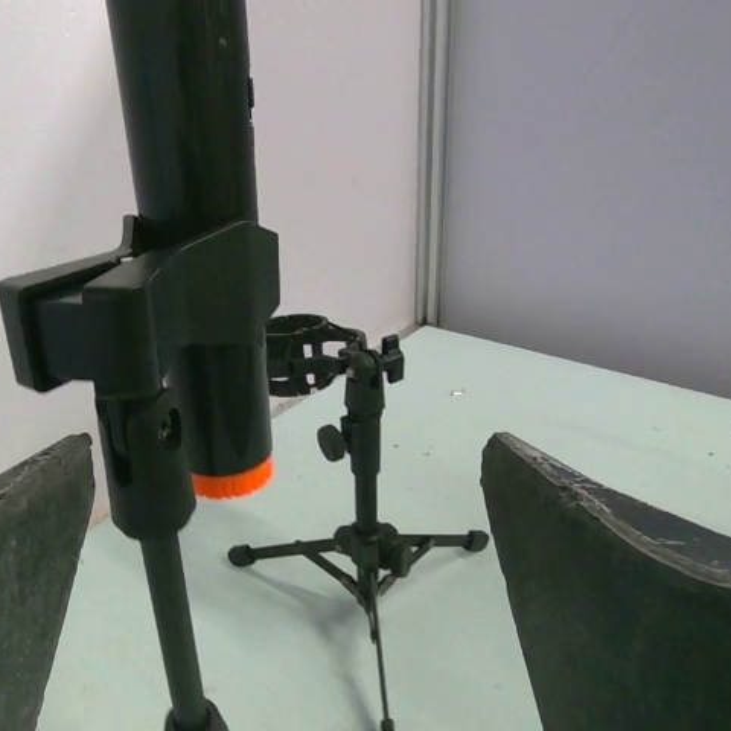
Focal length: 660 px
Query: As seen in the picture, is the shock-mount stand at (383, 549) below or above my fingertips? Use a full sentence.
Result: In the picture, the shock-mount stand at (383, 549) is below the fingertips.
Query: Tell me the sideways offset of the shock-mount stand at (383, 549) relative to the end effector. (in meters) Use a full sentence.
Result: In the left-right direction, the shock-mount stand at (383, 549) is displaced from the claw by 0.058m right.
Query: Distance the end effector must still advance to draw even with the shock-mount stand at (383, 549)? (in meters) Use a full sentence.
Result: Along where the gripper points, the separation between its tips and the shock-mount stand at (383, 549) is 0.100m.
